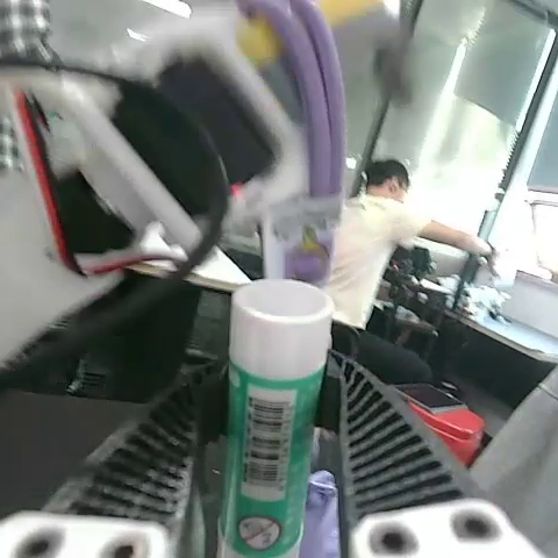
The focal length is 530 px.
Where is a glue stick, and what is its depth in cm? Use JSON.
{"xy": [276, 407], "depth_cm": 11.0}
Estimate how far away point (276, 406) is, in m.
0.110
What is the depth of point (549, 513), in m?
0.609
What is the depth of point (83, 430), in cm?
54.9
